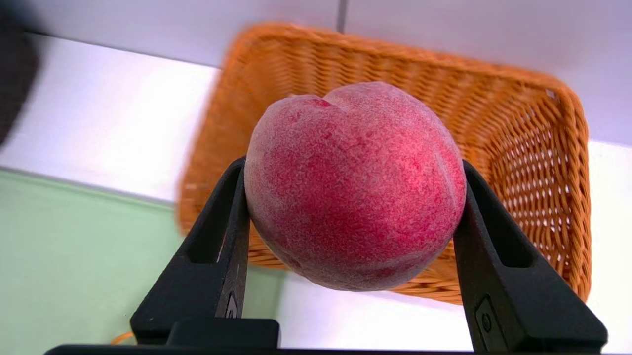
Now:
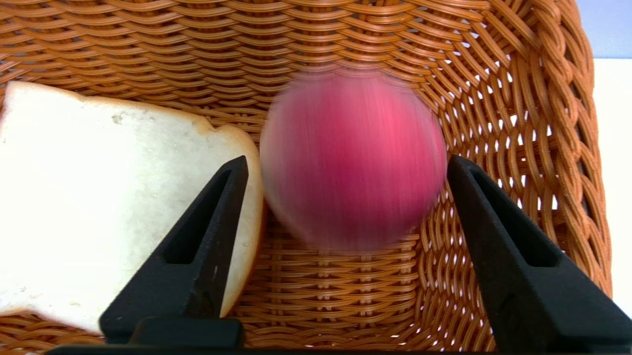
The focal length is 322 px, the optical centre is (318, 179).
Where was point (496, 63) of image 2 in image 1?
[543, 126]
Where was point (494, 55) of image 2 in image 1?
[542, 122]
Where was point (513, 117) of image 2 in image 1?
[549, 152]
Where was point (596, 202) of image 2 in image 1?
[585, 187]
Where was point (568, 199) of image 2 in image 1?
[572, 184]
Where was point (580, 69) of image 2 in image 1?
[582, 134]
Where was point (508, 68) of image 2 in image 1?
[549, 129]
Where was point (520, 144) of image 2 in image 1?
[551, 164]
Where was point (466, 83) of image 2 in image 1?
[525, 135]
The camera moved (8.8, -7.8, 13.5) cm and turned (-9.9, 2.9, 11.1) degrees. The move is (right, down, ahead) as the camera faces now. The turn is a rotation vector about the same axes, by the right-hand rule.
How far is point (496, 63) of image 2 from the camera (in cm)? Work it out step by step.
Same point in image 1: (543, 126)
Lens distortion: small
Without the rotation = (543, 126) rotated by (9.9, -2.9, -11.1) degrees = (511, 27)
Disparity in y = 27 − 63 = -36 px
Pixels from centre = 27 − 179 = -152 px
Depth = (focal length × move down − pixels from centre × move ahead) / disparity = (322 × (-7.8) − (-152) × 13.5) / (-36) = (-2511.6 − (-2052)) / (-36) = -459.6 / (-36) = 12.8 cm
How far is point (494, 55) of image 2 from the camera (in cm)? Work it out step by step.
Same point in image 1: (542, 122)
Lens distortion: small
Without the rotation = (542, 122) rotated by (9.9, -2.9, -11.1) degrees = (510, 23)
Disparity in y = 23 − 55 = -32 px
Pixels from centre = 23 − 179 = -156 px
Depth = (focal length × move down − pixels from centre × move ahead) / disparity = (322 × (-7.8) − (-156) × 13.5) / (-32) = (-2511.6 − (-2106)) / (-32) = -405.6 / (-32) = 12.7 cm
